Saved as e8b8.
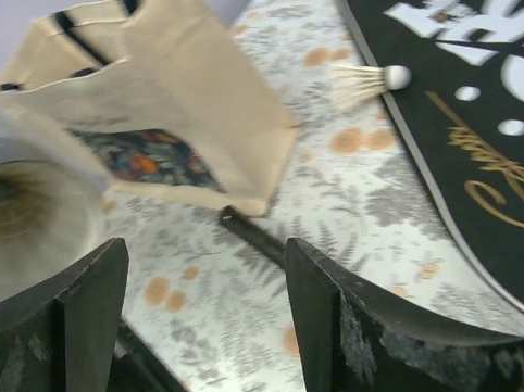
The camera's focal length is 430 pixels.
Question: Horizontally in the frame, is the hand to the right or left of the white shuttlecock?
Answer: left

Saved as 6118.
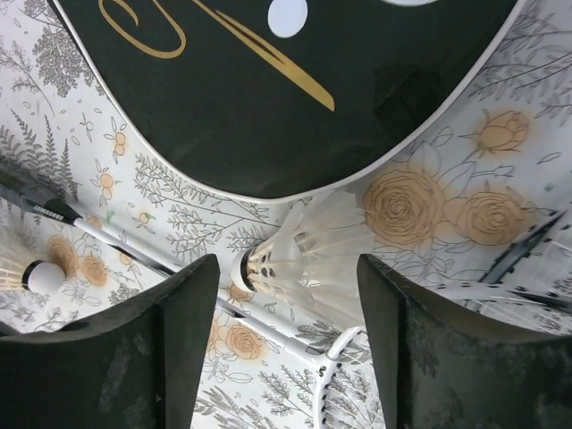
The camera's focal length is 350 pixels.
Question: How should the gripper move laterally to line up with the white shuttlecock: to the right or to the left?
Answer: left

